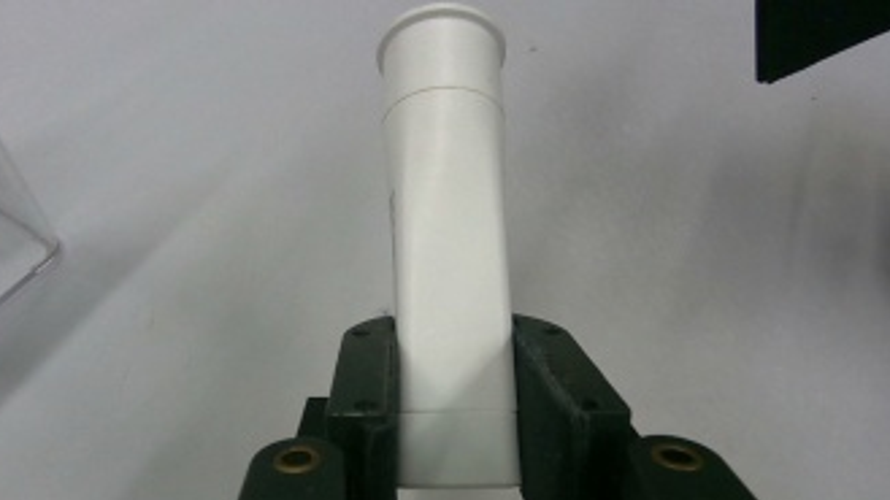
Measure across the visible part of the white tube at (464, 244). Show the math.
Actual span ≈ 1.6 cm
Endpoints: (395, 247), (503, 243)
Span in pixels = √((503 − 395)² + (247 − 243)²) = 108 px
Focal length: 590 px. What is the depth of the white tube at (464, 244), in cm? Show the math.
Depth = focal length × actual span ÷ span in pixels = 590 × 1.6 ÷ 108 = 8.7 cm
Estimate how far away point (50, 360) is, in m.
0.165
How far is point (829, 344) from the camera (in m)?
0.200
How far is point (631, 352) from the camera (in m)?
0.189
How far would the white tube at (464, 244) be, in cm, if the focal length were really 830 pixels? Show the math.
Depth = focal length × actual span ÷ span in pixels = 830 × 1.6 ÷ 108 = 12.3 cm
